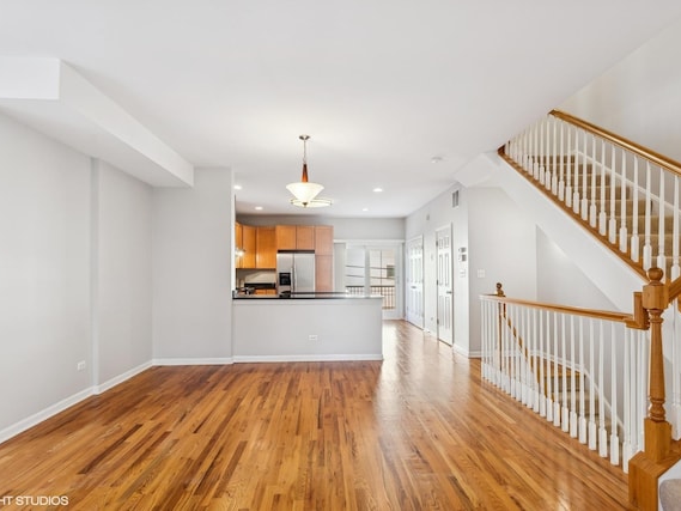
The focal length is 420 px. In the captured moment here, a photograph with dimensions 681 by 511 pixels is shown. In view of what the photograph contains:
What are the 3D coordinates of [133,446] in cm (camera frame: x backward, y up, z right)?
(-308, -140, -151)

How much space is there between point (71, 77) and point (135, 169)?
6.06 ft

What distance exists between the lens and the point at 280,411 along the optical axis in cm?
382

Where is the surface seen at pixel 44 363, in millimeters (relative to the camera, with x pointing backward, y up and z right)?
(-3757, -953, -2610)

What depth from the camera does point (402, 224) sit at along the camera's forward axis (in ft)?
35.6

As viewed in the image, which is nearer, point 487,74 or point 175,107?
point 487,74

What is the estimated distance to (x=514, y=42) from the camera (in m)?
2.66

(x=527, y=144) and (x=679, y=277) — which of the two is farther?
(x=527, y=144)

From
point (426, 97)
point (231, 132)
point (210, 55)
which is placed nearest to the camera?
point (210, 55)

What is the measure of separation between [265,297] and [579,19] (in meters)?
4.80

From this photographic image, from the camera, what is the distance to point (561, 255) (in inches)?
229

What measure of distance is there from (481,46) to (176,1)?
187cm

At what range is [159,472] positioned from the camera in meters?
2.68

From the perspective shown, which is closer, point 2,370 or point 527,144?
point 2,370

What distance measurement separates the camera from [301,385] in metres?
4.67

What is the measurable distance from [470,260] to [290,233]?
15.5 ft

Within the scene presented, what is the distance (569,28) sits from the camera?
2.50 metres

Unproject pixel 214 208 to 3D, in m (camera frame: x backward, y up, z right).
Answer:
(-5.81, 0.65, -1.74)

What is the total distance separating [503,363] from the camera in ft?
14.5

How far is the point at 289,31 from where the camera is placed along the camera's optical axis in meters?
2.57

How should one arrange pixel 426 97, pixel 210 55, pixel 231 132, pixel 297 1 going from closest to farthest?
pixel 297 1 → pixel 210 55 → pixel 426 97 → pixel 231 132

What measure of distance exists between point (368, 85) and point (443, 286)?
4.90m

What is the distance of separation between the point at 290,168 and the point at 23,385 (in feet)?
12.5
